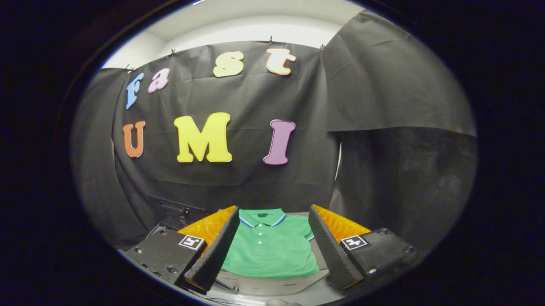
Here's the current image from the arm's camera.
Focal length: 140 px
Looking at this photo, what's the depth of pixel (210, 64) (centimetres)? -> approximately 59.6 centimetres
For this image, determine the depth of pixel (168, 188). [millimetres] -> approximately 706 millimetres
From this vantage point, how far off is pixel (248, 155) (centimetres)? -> approximately 73.7 centimetres
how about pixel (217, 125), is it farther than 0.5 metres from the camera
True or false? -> true
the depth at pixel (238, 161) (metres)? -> approximately 0.737 metres
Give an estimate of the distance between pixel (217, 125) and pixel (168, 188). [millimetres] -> approximately 636 millimetres
